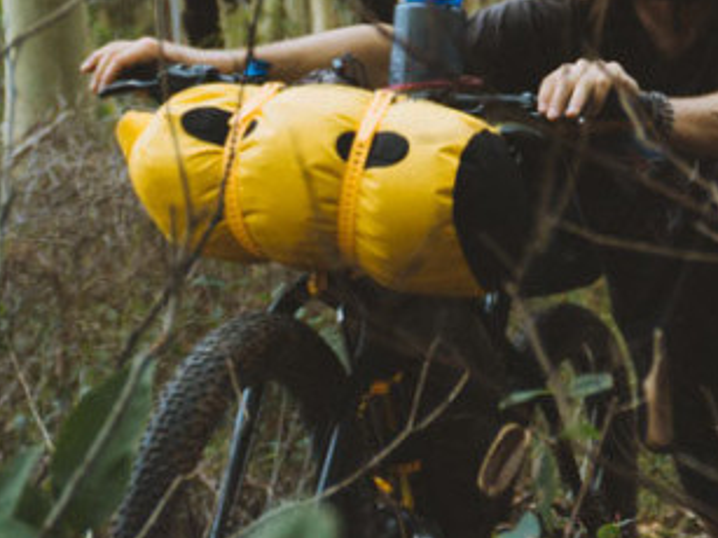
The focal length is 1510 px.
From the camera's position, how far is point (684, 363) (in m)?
3.34

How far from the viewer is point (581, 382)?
258cm

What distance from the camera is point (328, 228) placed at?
2468mm

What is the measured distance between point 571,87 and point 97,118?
5.75m

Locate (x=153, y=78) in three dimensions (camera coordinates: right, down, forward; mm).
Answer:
(-393, -363, 2897)

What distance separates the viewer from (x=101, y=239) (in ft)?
17.8

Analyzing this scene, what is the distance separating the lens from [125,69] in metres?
2.89

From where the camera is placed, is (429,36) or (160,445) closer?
(160,445)

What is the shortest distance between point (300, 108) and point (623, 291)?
3.83 feet

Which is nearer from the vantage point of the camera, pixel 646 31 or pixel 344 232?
pixel 344 232

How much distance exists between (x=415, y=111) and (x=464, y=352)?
0.70m

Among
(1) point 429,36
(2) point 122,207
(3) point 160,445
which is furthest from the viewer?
(2) point 122,207

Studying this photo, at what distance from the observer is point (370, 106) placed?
8.14 ft

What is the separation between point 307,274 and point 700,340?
939 millimetres

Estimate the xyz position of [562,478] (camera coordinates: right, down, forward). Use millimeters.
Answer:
(532, 548, 3926)

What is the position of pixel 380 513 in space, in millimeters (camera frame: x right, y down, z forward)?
(42, 483, 2957)

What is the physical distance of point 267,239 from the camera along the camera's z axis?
2.50 meters

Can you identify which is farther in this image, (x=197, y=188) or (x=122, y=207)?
(x=122, y=207)

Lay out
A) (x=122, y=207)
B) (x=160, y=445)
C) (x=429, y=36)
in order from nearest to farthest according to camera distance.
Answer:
(x=160, y=445)
(x=429, y=36)
(x=122, y=207)

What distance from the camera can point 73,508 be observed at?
1487 millimetres

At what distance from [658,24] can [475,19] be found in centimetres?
42

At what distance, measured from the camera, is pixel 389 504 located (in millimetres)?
2956

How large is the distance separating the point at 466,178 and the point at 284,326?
19.1 inches
